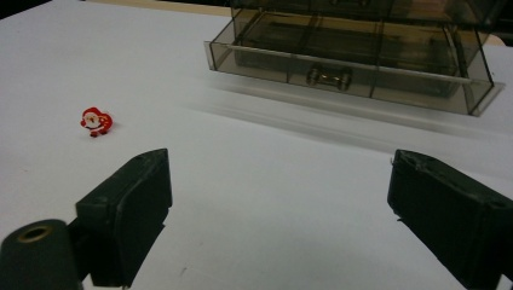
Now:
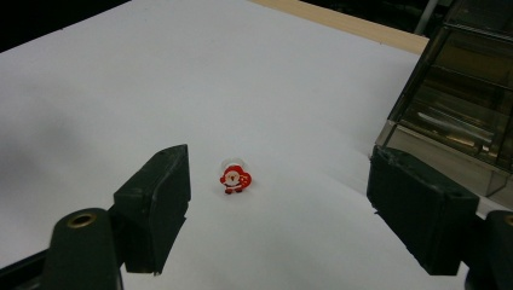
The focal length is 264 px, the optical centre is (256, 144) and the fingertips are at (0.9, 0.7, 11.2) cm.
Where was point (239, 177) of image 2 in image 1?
[98, 118]
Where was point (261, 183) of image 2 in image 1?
[126, 125]
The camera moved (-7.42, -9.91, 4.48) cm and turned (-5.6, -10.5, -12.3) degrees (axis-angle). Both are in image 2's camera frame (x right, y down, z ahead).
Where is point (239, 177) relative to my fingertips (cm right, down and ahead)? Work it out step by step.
Match in image 1: (98, 118)
Lens distortion: small
Corrected for the turn = (98, 118) rotated by (5.6, 10.5, 12.3) degrees = (166, 69)
Shift in y = 69 − 177 = -108 px
Pixels from centre = 69 − 144 = -75 px
Depth = (focal length × move down − pixels from centre × move ahead) / shift = (264 × (-9.91) − (-75) × 4.48) / (-108) = (-2616.24 − (-336)) / (-108) = -2280.24 / (-108) = 21.1 cm
Right of the camera = (x − centre x) × depth / focal length = (239 − 256) × 21.1 / 264 = -1.4 cm
Down from the camera = (y − centre y) × depth / focal length = (177 − 144) × 21.1 / 264 = 2.6 cm
Offset = (right, down, depth) − fingertips = (-1.4, 2.6, 21.1) − (0.9, 0.7, 11.2) = (-2.3, 1.9, 9.9) cm
Between the fingers? no
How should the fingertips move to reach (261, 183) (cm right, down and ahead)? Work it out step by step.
Match in image 1: (126, 125)
Lens distortion: small
Corrected for the turn = (126, 125) rotated by (5.6, 10.5, 12.3) degrees = (189, 80)
Shift in y = 80 − 183 = -103 px
Pixels from centre = 80 − 144 = -64 px
Depth = (focal length × move down − pixels from centre × move ahead) / shift = (264 × (-9.91) − (-64) × 4.48) / (-103) = (-2616.24 − (-286.72)) / (-103) = -2329.52 / (-103) = 22.6 cm
Right of the camera = (x − centre x) × depth / focal length = (261 − 256) × 22.6 / 264 = 0.4 cm
Down from the camera = (y − centre y) × depth / focal length = (183 − 144) × 22.6 / 264 = 3.3 cm
Offset = (right, down, depth) − fingertips = (0.4, 3.3, 22.6) − (0.9, 0.7, 11.2) = (-0.5, 2.6, 11.4) cm
Between the fingers? no
